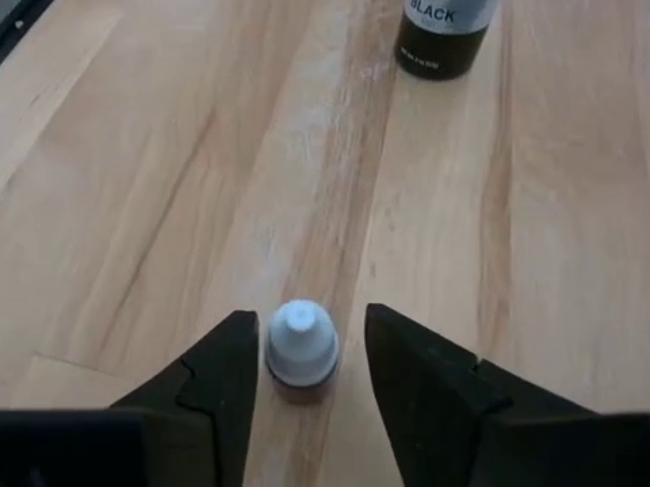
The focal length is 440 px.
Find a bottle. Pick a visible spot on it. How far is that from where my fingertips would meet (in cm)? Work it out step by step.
Where the fingertips would meet: at (311, 319), depth ≈ 10.9 cm
Bottle: at (444, 25), depth ≈ 16.8 cm
Forward = object depth − fingertip depth = 16.8 − 10.9 = 5.9 cm
Right of the fingertips ≈ 5.8 cm
Down from the fingertips ≈ -10.4 cm
Total distance = √(forward² + right² + down²) = √(5.9² + 5.8² + (-10.4)²) = 13.3 cm
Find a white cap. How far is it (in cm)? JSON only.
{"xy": [302, 353], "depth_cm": 11.3}
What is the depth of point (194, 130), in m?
0.18
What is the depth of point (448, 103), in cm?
18.2
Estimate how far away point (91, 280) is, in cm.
15.1
